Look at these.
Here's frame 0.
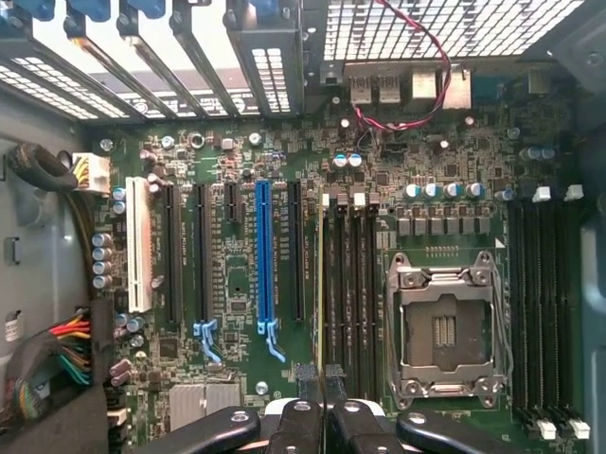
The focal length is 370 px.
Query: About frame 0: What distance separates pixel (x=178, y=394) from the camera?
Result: 239 millimeters
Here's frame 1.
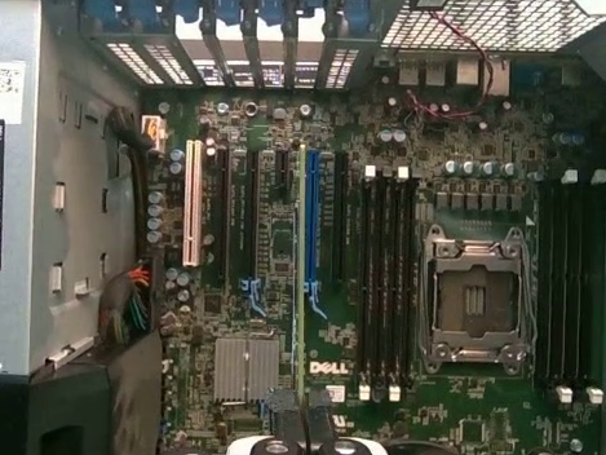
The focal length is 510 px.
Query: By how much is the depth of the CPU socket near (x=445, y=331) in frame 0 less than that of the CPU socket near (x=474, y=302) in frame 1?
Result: 119 millimeters
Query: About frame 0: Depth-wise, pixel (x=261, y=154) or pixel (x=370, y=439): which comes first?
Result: Pixel (x=370, y=439)
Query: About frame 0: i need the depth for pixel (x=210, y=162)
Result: 249 millimeters
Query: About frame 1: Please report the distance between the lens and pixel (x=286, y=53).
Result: 277 millimeters
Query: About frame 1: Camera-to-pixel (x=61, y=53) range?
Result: 229 millimeters
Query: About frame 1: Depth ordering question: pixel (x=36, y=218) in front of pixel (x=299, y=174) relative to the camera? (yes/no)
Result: Yes
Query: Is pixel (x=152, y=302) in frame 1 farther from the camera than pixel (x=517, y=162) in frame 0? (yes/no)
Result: Yes
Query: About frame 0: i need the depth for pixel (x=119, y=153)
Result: 250 millimeters
